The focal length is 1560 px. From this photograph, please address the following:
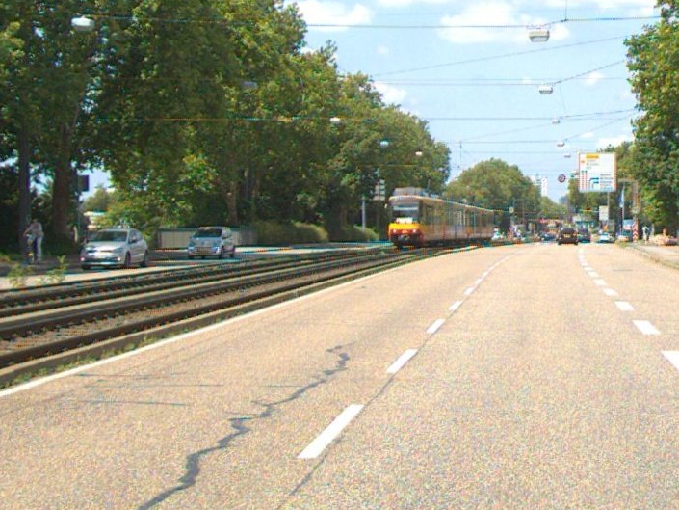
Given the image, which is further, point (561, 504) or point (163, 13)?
point (163, 13)

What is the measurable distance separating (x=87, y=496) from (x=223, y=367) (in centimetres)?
763

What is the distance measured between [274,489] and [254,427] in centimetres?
263

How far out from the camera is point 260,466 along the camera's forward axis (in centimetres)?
983

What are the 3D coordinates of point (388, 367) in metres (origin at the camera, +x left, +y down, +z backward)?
(-0.52, 1.13, -16.38)

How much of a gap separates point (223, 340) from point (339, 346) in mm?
1600

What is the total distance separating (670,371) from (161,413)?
563 cm

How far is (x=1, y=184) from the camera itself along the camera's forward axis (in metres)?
73.2

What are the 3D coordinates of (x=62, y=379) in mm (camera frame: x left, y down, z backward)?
(2583, 1109, -15248)

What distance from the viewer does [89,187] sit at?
7833 centimetres

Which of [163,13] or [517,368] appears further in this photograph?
[163,13]

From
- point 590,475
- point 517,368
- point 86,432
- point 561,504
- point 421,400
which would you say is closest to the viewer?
point 561,504

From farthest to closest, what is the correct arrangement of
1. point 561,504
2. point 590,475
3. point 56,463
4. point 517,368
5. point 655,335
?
point 655,335
point 517,368
point 56,463
point 590,475
point 561,504

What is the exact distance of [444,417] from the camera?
12.2 meters

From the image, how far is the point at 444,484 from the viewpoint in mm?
9233

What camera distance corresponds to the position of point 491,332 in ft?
71.4

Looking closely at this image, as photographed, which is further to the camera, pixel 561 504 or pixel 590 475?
pixel 590 475

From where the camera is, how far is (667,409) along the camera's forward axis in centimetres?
1247

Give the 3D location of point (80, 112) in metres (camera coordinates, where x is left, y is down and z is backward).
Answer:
(11.89, -6.33, -74.78)

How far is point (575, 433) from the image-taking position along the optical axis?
11152mm

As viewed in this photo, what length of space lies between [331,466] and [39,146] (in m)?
66.2

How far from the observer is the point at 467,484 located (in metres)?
9.11

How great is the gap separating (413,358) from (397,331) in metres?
4.09
